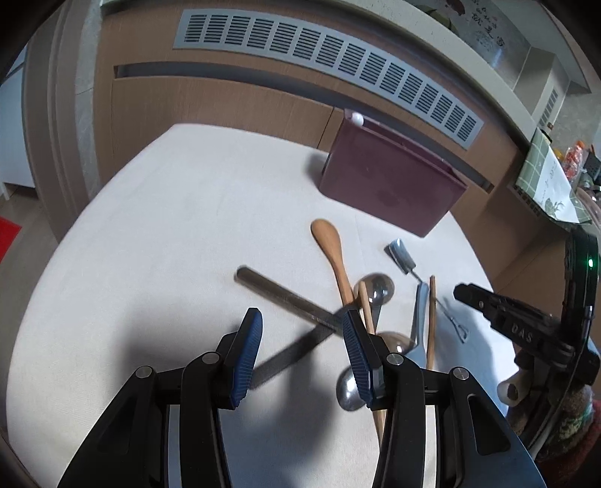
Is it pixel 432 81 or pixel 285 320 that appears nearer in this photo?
pixel 285 320

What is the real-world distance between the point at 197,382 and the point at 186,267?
121mm

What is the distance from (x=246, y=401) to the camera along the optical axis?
0.117 metres

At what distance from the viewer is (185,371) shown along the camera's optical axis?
6.5cm

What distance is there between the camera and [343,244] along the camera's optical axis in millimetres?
242

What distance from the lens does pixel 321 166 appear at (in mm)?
351

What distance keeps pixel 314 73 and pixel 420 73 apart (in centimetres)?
18.4

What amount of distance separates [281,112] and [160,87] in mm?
235

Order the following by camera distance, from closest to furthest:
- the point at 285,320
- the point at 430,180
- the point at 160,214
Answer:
the point at 285,320, the point at 160,214, the point at 430,180

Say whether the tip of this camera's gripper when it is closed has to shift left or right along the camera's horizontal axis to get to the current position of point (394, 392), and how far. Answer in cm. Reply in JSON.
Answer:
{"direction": "right", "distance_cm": 3.0}

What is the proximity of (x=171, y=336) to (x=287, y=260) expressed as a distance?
115 mm

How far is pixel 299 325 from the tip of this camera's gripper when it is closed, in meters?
0.039

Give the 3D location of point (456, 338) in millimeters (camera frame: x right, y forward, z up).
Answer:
(174, 204, -95)

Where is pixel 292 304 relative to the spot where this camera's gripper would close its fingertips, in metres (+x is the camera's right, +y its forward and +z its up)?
(-0.007, 0.034, -0.002)

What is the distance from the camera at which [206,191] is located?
0.227 m

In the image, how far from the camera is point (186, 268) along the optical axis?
164mm

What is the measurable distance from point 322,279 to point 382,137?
0.168 m

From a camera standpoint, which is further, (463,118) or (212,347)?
(463,118)

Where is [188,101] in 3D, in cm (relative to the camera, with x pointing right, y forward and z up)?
(-19.9, 30.5, 26.8)

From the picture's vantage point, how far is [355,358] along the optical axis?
8.8 cm

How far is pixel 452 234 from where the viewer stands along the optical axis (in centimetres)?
37.0

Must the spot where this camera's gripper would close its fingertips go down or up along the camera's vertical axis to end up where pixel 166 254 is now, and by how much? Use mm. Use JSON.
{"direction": "up", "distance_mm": 34}

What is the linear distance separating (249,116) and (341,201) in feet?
0.732

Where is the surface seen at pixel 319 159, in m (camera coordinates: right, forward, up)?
(0.031, 0.365, 0.158)

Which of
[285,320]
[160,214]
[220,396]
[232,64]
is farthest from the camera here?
[232,64]

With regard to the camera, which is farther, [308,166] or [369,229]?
[308,166]

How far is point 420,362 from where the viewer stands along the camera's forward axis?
15.3 cm
